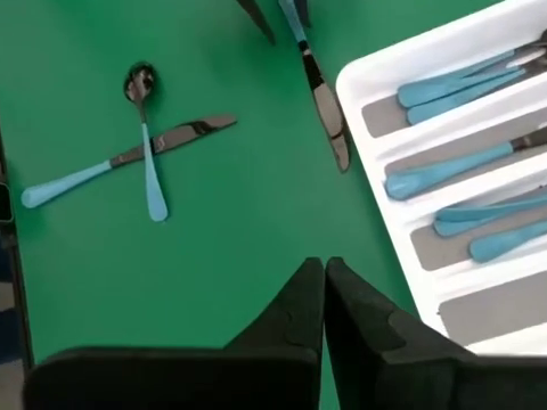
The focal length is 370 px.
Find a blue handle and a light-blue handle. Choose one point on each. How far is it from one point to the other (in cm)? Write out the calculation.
Blue handle: at (39, 194), depth: about 37.2 cm
Light-blue handle: at (411, 181), depth: about 29.5 cm
Gap across the image: about 35.3 cm
Depth gap = 37.2 - 29.5 = 7.7 cm
Total distance = sqrt(gap across the image^2 + depth gap^2) = sqrt(35.3^2 + 7.7^2) = 36.1 cm
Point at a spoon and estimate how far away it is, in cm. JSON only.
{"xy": [140, 75], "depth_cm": 36.7}
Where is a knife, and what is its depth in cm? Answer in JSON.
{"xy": [188, 131], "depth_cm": 35.1}
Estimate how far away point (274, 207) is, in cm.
32.3
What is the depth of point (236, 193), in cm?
33.3
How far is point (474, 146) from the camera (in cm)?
29.6
